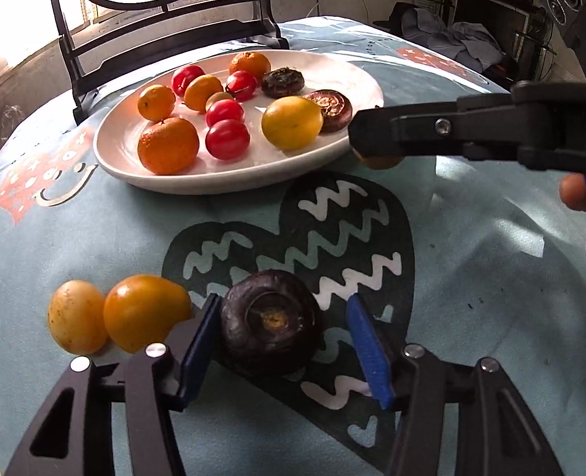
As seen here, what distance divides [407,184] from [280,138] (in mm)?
91

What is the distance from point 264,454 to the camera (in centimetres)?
8.5

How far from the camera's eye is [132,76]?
35.6 cm

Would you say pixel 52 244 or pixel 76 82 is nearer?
pixel 52 244

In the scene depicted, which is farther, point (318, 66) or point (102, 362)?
point (318, 66)

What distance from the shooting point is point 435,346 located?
111 millimetres

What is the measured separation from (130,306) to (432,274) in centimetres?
14.9

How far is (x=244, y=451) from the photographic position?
3.37 inches

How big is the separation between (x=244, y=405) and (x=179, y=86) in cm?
28.4

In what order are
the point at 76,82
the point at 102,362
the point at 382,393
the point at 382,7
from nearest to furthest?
the point at 382,393 → the point at 102,362 → the point at 76,82 → the point at 382,7

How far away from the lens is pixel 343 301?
0.130 metres

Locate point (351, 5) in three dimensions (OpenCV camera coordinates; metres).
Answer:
(0.282, -1.062, 0.885)

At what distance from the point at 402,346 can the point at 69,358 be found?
163mm

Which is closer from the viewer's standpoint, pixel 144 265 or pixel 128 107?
pixel 144 265

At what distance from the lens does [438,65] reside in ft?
1.041

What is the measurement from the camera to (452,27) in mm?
814

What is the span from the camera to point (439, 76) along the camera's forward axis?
0.285 meters

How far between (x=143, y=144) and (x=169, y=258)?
0.258 ft

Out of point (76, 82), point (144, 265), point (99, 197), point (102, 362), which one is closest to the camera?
point (102, 362)

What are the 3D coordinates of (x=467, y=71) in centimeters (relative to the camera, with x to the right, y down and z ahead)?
(31.1, -28.7, 33.5)

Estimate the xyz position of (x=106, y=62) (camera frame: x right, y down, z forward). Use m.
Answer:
(-0.297, -0.279, 0.287)

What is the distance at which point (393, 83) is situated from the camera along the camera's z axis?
0.876 ft

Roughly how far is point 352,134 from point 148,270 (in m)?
0.126
